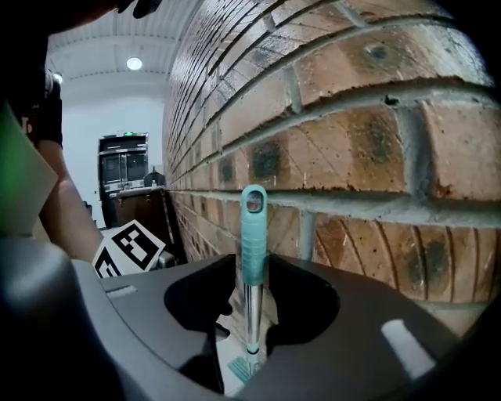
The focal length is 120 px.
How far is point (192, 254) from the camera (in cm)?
56.7
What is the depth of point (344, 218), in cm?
6.1
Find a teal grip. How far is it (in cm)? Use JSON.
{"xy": [253, 219], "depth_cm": 9.6}
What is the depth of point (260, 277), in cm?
9.3
